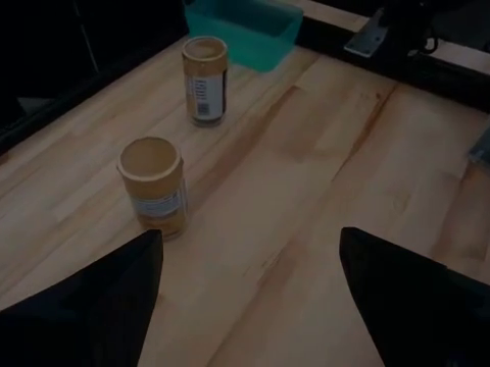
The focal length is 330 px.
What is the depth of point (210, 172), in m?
0.439
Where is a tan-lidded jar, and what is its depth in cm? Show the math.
Location: (151, 163)
Endpoints: (129, 198), (182, 177)
Apparent size = sqrt((182 - 129)**2 + (198 - 177)**2) = 57 px
Actual size ~ 5.5 cm
Depth = focal length * actual size / apparent size = 330 * 5.5 / 57 = 31.8 cm
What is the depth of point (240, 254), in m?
0.367
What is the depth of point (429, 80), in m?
0.540
